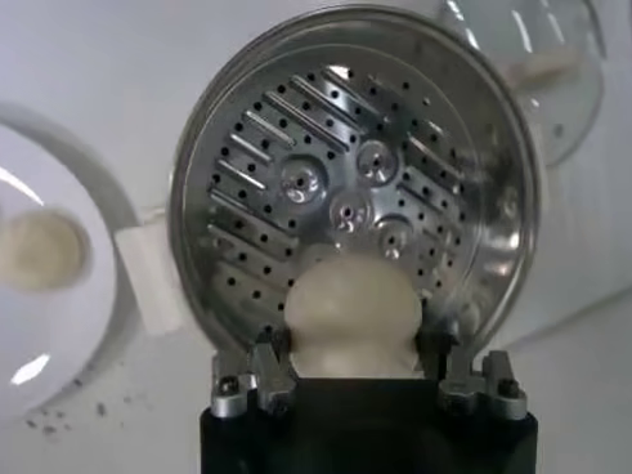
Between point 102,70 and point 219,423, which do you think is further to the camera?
point 102,70

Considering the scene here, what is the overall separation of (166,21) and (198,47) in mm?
40

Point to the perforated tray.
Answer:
(349, 208)

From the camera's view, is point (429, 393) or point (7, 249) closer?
point (429, 393)

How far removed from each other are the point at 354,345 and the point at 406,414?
0.087 meters

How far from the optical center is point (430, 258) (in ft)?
1.226

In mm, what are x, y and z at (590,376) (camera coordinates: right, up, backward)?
(354, -180, -524)

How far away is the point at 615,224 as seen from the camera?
64.0 cm

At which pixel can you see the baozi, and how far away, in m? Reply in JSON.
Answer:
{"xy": [352, 312], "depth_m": 0.232}

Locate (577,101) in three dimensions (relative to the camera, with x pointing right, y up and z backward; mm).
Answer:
(379, 196, -591)

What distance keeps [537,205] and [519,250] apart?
40 mm

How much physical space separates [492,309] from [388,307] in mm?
156

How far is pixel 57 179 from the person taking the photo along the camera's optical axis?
430 mm

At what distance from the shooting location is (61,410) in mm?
481

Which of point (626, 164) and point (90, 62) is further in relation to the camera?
point (626, 164)

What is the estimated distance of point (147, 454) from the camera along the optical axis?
1.673ft

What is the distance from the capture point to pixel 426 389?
15.7 centimetres

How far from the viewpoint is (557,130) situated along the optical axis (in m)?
0.590

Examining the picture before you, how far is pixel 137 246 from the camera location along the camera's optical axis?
295mm
